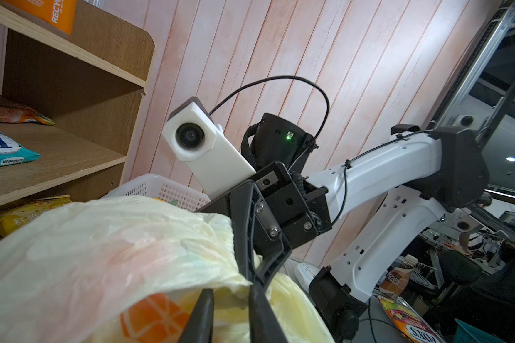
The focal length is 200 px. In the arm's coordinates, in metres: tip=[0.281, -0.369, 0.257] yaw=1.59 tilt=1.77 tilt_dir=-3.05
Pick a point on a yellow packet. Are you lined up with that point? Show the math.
Yellow packet: at (6, 218)
Going straight down, the gripper lands at: (229, 296)
Gap right in the picture ~ -0.323 m
Gap up in the picture ~ 0.225 m
Picture right, in the arm's axes = (cos(yaw), sin(yaw)) = (cos(1.59), sin(1.59)) = (-0.019, 1.000)
Picture up, in the arm's axes = (-sin(yaw), cos(yaw)) = (-1.000, -0.019)
Move = gap right * picture right + gap up * picture up = -0.323 * (-0.019, 1.000) + 0.225 * (-1.000, -0.019) = (-0.219, -0.327) m
New position = tip + move = (0.281, -0.369) + (-0.219, -0.327) = (0.062, -0.696) m
Distance to move = sqrt((-0.219)**2 + (-0.327)**2) = 0.394 m
Lined up (within 0.02 m)? 0.394 >= 0.02, so no
